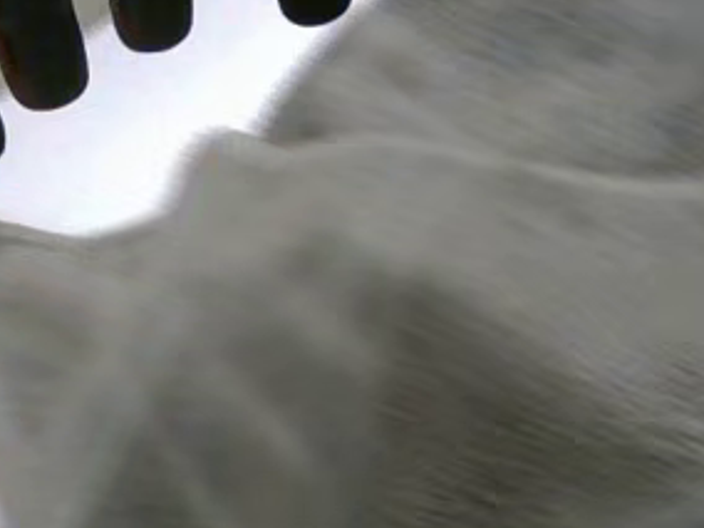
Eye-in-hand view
estimated 3D distance, the surface at (x=608, y=11) to the surface at (x=509, y=28): 0.035 m
the surface at (x=509, y=28) distance to camera: 0.360 m
distance from the surface at (x=88, y=23) to the surface at (x=417, y=38): 0.362 m
depth diff the surface at (x=162, y=130) - the surface at (x=608, y=11): 0.167 m
